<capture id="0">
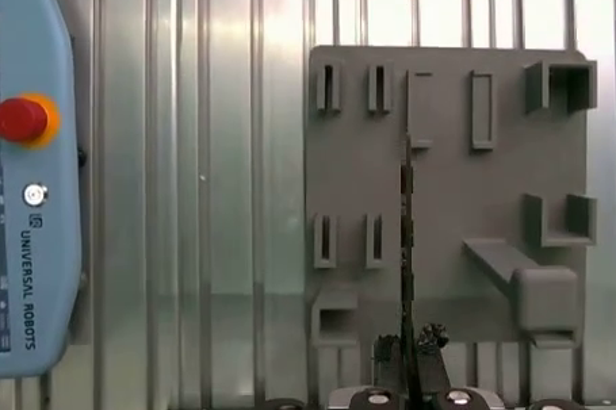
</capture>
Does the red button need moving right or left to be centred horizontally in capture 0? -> right
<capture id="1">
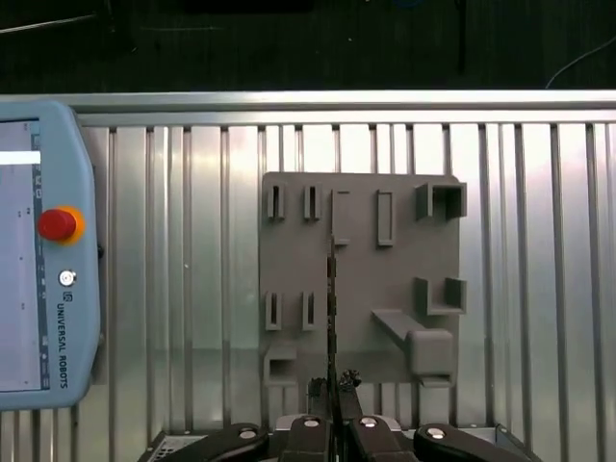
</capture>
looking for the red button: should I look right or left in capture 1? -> left
